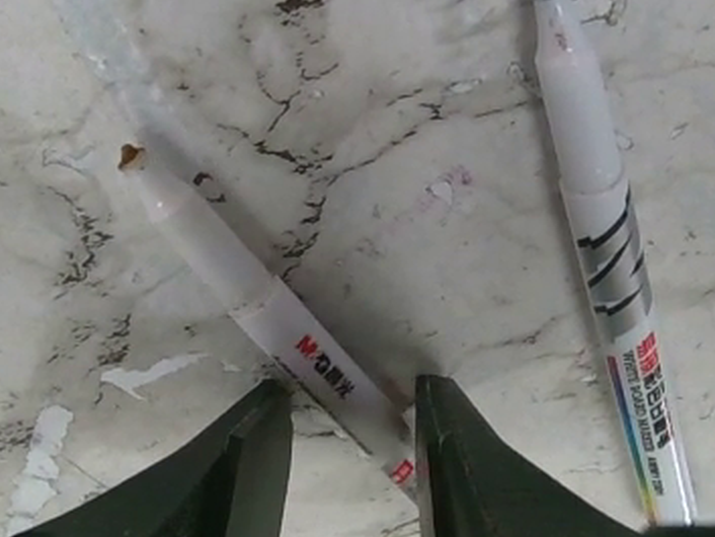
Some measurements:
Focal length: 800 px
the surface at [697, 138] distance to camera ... 11.9 cm.
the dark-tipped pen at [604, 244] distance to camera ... 11.9 cm.
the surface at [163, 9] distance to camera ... 10.5 cm.
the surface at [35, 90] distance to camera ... 11.1 cm.
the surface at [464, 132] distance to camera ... 11.7 cm.
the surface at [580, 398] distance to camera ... 15.4 cm.
